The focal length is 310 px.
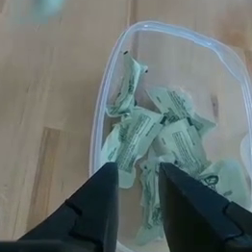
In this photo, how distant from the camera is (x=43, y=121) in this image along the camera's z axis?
201 millimetres

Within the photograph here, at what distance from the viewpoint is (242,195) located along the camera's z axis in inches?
7.08

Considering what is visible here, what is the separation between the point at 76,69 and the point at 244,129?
139 millimetres

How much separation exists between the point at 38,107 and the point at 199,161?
0.111m

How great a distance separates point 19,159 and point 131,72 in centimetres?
8.9

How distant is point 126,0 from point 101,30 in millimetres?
43

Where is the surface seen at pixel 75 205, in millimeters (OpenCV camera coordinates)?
(-12, 19, 74)

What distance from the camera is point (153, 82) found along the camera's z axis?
24.1 cm

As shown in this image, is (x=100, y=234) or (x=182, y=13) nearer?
(x=100, y=234)

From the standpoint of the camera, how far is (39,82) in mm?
210

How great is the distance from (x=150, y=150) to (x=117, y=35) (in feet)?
0.323

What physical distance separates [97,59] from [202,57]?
93 mm

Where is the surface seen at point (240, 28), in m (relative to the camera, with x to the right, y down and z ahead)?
(0.109, -0.092, 0.300)

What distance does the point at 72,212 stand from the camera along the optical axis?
0.231ft

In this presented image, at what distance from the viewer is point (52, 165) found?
7.55 inches

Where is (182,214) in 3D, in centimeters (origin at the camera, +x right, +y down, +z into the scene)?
(1.5, 2.3, 8.3)

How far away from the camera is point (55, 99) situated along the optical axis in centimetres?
20.9

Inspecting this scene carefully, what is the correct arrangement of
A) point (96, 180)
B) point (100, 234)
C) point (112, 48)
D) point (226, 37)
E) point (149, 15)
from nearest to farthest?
point (100, 234), point (96, 180), point (112, 48), point (149, 15), point (226, 37)

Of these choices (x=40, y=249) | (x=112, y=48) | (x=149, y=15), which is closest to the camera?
(x=40, y=249)

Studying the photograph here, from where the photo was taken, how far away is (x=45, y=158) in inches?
7.57

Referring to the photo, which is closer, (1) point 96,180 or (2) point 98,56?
(1) point 96,180

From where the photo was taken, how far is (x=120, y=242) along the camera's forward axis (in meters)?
0.187

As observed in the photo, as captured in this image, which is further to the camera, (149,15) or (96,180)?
(149,15)
